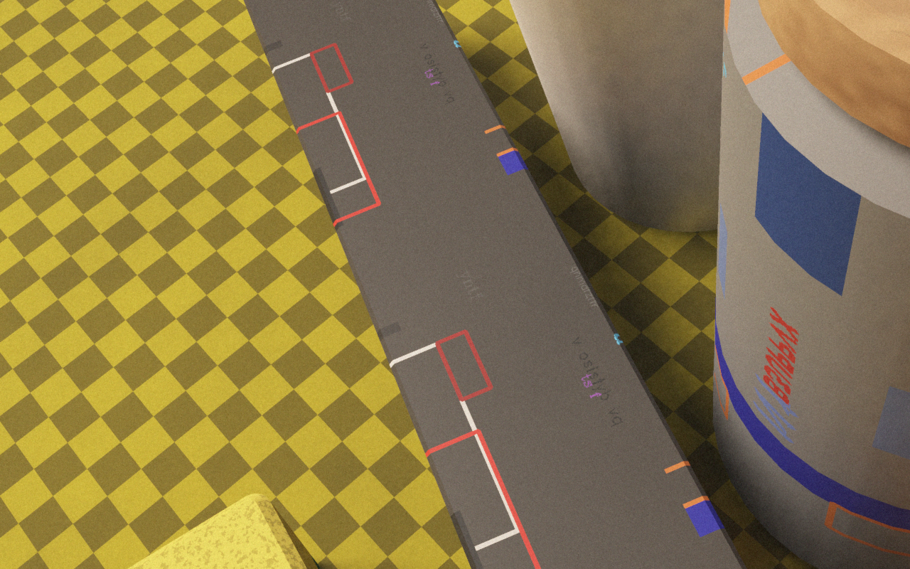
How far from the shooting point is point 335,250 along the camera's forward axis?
27.4 centimetres

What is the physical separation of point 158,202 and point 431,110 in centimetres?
9.4

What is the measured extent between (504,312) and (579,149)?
64 millimetres

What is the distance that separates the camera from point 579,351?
19.3 cm

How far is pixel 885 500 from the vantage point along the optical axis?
6.91 inches

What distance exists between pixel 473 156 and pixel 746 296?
0.229ft

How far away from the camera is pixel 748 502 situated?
0.708ft

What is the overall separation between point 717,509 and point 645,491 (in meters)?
0.053

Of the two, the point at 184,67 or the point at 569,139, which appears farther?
the point at 184,67

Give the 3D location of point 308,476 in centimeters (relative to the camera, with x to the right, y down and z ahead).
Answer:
(-3.0, 3.9, 24.4)

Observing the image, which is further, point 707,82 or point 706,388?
point 706,388

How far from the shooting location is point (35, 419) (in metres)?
0.262

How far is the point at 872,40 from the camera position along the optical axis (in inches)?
4.42

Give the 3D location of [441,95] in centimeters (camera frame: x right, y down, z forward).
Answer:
(-0.3, -3.6, 22.9)

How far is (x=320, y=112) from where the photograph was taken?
0.232 meters

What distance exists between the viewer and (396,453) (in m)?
0.243

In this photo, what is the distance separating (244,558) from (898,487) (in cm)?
10.4

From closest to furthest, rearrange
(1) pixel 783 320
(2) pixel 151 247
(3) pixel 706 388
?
(1) pixel 783 320
(3) pixel 706 388
(2) pixel 151 247

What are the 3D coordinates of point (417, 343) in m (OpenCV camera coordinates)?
(-0.006, 0.010, 0.199)

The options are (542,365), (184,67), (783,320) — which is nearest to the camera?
(783,320)

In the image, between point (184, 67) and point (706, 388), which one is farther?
point (184, 67)

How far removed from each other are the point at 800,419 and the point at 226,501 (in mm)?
123

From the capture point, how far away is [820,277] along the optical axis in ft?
0.466
